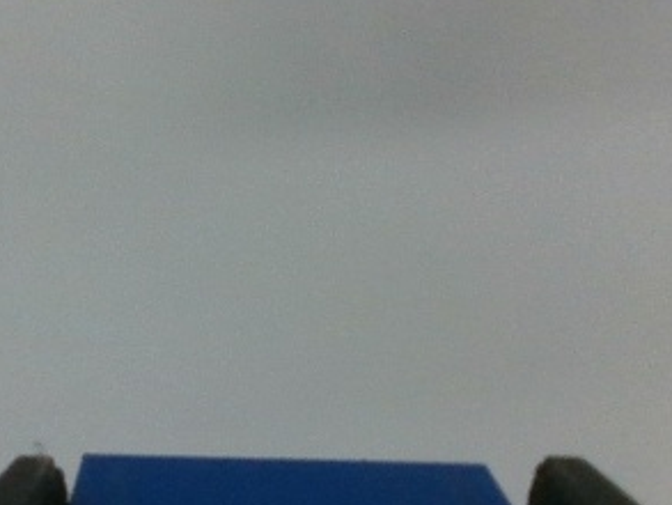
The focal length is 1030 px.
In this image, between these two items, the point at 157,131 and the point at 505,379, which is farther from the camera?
the point at 505,379

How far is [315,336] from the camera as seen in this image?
0.755 ft

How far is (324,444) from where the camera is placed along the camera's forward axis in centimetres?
23.4

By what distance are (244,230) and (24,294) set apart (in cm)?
4.9

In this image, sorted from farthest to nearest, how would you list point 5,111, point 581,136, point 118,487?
point 581,136 > point 5,111 > point 118,487

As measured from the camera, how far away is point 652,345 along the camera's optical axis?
24.5 centimetres

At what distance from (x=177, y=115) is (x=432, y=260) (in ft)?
0.211

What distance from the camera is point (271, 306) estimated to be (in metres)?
0.227

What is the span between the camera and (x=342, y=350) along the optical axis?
23.2 cm

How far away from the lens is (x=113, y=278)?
220 mm

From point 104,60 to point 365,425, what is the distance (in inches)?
3.89

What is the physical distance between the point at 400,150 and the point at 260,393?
62mm

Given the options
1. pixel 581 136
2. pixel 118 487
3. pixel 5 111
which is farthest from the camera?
pixel 581 136

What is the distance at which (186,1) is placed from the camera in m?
0.213

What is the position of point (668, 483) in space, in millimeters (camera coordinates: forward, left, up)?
(252, -77, -54)

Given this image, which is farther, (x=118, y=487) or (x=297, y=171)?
(x=297, y=171)

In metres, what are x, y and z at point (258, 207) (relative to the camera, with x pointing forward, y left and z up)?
(0.223, 0.017, 0.010)

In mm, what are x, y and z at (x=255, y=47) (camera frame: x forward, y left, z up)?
(217, 17, 43)

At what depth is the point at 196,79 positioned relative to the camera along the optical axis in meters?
0.216

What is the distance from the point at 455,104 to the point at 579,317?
5.6 centimetres

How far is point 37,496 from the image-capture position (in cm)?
10.4
